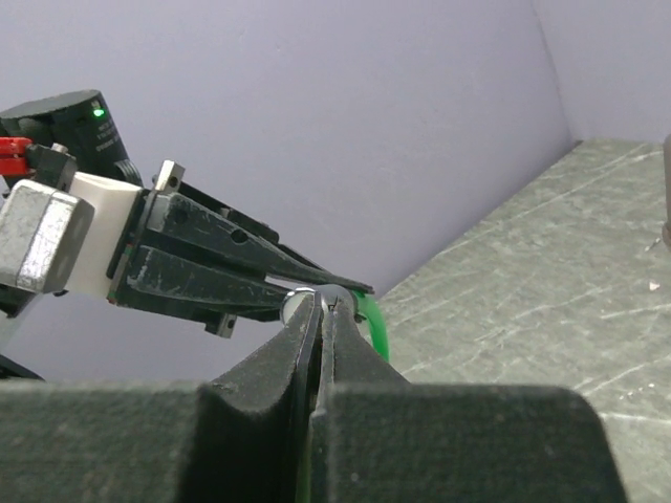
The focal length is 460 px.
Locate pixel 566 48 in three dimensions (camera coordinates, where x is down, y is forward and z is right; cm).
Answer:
(-34.5, 75.8, 39.3)

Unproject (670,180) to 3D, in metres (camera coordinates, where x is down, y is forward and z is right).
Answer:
(-0.061, 0.383, 0.289)

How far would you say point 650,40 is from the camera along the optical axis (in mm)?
627

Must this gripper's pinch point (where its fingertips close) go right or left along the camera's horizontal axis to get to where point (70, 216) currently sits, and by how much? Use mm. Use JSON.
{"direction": "left", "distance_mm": 102}

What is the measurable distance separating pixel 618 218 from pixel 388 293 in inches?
14.20

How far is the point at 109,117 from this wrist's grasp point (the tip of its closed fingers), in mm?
213

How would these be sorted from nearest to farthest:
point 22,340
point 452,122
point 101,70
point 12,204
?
point 12,204 → point 101,70 → point 22,340 → point 452,122

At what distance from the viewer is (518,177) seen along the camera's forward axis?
853mm

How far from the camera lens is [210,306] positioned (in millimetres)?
260

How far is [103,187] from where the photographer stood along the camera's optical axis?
22.2 cm

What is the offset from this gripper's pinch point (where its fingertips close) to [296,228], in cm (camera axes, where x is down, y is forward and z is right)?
(-5.4, 57.6, -5.9)

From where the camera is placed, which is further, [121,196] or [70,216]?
[121,196]

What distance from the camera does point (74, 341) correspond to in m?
0.660

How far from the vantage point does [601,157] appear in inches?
29.99

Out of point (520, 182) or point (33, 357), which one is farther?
point (520, 182)

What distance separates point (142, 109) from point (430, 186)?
1.534ft

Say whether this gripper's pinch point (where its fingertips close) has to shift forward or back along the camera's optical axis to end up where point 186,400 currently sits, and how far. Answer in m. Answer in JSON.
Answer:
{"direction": "back", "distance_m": 0.116}

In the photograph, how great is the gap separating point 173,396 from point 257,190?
672 mm

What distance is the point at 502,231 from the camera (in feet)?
2.448

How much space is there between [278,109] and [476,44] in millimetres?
355

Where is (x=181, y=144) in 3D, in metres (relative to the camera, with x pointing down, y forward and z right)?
(-0.149, 0.632, -0.213)

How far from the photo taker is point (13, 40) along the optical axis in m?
0.538

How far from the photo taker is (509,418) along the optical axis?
0.032 metres

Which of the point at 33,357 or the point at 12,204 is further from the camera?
the point at 33,357

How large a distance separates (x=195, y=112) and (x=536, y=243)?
1.731 feet

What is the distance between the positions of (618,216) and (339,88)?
444 millimetres

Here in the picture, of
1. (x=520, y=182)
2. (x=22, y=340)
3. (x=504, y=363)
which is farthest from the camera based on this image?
(x=520, y=182)
